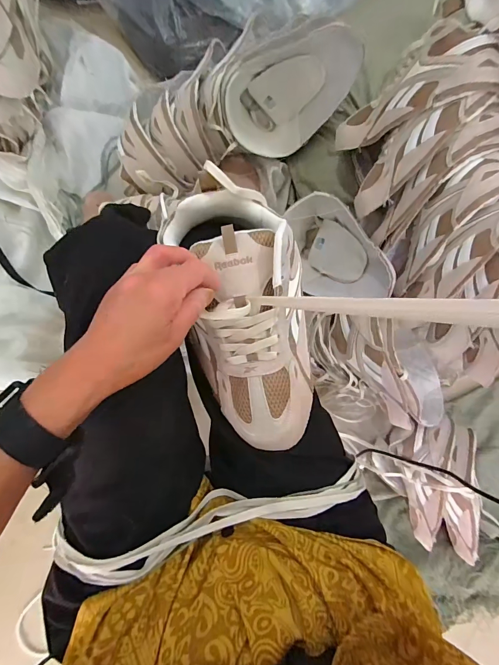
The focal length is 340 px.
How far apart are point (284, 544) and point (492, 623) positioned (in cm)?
67.5

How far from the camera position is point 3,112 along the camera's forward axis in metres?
0.493

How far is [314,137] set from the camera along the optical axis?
2.092ft

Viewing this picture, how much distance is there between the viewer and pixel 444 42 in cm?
41.7

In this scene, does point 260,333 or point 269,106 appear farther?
point 269,106

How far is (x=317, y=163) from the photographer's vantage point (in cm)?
64.5

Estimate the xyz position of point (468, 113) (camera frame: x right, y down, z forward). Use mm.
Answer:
(266, -266, 416)

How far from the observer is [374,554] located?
1.043 feet

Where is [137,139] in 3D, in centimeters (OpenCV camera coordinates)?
(-19.5, -33.7, 59.8)

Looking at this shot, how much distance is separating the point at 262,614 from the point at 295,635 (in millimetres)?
28

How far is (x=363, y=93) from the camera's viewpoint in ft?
2.043

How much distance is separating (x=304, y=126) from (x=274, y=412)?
55.3 cm

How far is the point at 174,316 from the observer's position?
0.795ft

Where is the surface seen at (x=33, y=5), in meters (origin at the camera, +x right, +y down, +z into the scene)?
(-0.300, -0.454, 0.475)

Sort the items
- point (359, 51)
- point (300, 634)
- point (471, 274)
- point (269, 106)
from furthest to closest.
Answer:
point (269, 106) > point (359, 51) > point (471, 274) > point (300, 634)

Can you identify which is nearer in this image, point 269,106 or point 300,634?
point 300,634

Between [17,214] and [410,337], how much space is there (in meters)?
0.775

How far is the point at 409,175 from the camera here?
18.41 inches

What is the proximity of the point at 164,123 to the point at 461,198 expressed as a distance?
1.609 feet

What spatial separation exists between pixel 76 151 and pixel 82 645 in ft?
2.470

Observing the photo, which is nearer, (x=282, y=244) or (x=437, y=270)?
(x=282, y=244)

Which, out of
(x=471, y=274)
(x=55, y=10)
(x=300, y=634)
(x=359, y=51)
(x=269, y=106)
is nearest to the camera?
(x=300, y=634)

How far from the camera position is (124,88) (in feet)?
2.332
